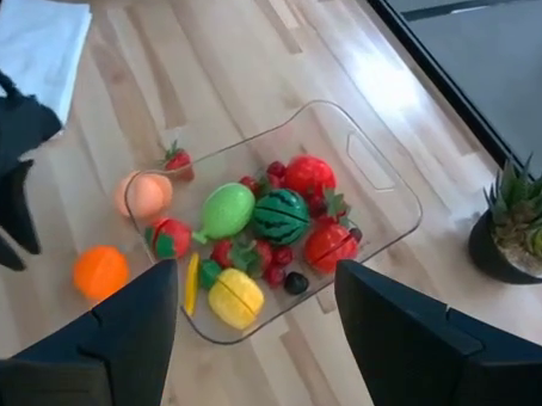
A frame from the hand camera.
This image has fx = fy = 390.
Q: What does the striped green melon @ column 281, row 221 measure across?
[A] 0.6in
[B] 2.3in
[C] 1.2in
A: B
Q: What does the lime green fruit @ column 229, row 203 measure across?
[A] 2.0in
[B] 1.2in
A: A
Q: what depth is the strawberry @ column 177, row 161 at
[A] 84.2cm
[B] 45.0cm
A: B
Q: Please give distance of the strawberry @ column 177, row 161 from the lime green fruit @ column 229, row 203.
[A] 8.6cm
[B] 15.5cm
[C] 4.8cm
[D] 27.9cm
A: A
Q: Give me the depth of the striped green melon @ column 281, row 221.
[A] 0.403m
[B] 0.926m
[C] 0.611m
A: A
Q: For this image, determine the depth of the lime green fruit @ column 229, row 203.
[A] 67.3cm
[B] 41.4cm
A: B
